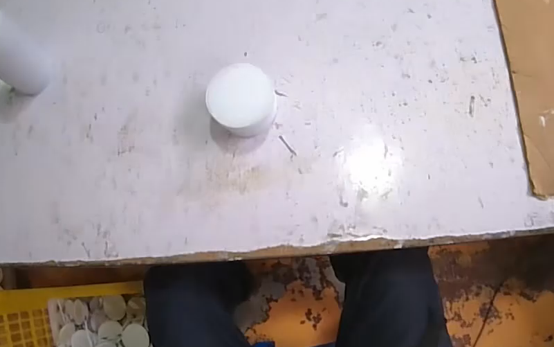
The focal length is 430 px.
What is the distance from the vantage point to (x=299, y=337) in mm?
1091

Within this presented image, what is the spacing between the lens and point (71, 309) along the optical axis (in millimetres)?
1050

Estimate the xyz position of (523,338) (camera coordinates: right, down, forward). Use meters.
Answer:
(0.703, 0.490, 1.026)

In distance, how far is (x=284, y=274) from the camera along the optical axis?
1.124 m

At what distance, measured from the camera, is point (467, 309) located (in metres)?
1.048

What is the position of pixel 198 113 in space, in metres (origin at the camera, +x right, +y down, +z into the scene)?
(-0.085, -0.063, 0.443)

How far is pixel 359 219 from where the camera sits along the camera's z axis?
40.1cm

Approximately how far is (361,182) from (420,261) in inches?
7.61

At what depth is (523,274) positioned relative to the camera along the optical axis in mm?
1037

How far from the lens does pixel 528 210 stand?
14.96 inches

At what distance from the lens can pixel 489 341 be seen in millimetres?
1025

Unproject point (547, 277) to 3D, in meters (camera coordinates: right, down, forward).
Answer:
(0.785, 0.308, 1.038)

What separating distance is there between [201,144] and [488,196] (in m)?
0.297

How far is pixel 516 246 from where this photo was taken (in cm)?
104.4
